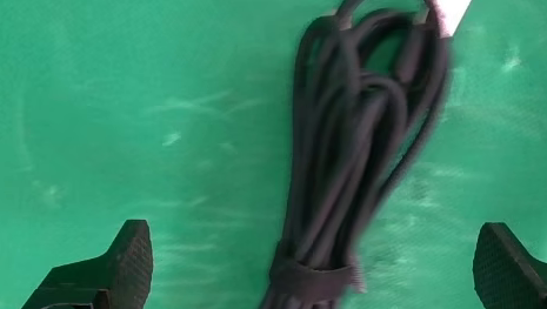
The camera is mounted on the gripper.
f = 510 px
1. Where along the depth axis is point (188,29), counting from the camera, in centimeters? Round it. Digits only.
17
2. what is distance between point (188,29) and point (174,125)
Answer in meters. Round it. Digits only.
0.03
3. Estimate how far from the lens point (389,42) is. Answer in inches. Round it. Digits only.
6
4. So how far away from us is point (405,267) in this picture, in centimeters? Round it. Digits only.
18
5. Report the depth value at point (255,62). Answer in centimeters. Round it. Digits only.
17
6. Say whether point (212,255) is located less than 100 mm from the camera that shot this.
No.
